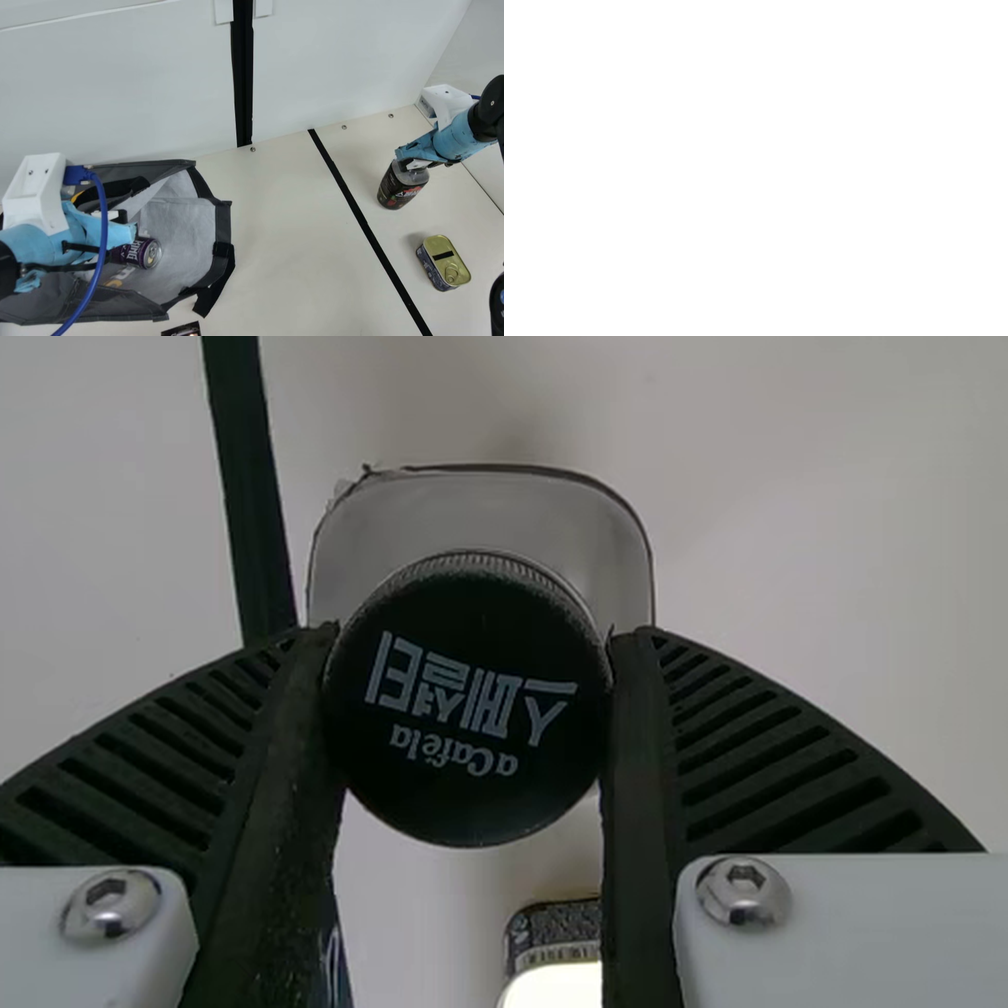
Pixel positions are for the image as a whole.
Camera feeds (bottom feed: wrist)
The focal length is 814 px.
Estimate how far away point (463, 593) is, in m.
0.103
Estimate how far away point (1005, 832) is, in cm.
30.5
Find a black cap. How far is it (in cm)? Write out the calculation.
Position in the image: (461, 744)
Edge pixels: (457, 845), (474, 554)
Size in pixels = sqrt((474 - 457)^2 + (845 - 554)^2) = 291 px
True size: about 3.9 cm
Distance from the camera = focal length * true size / size in pixels = 814 * 3.9 / 291 = 10.9 cm
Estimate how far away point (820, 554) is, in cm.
29.0
